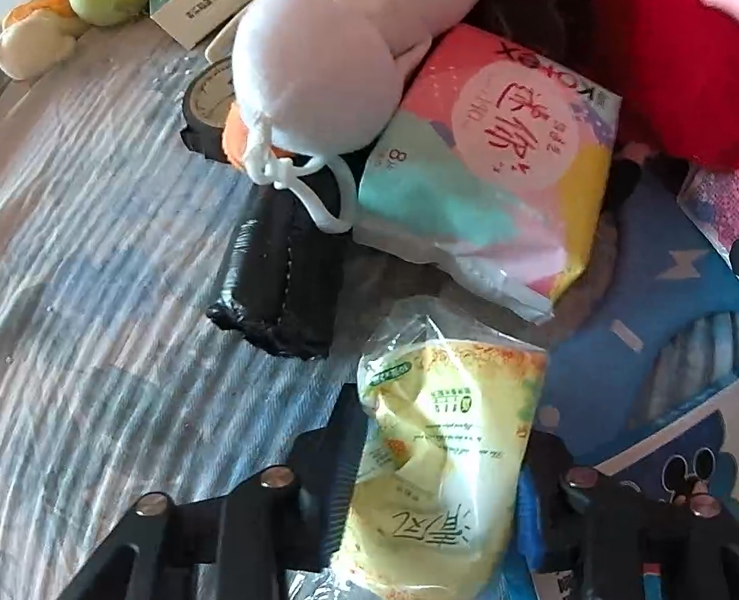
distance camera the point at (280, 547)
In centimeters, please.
Somewhere near 6.8 cm.
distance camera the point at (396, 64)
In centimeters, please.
Somewhere near 12.0 cm.
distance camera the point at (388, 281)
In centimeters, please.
Somewhere near 14.5 cm.
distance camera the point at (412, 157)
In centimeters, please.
Somewhere near 11.3 cm.
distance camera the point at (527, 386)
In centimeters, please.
Somewhere near 9.2 cm.
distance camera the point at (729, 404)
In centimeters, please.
Somewhere near 10.8 cm.
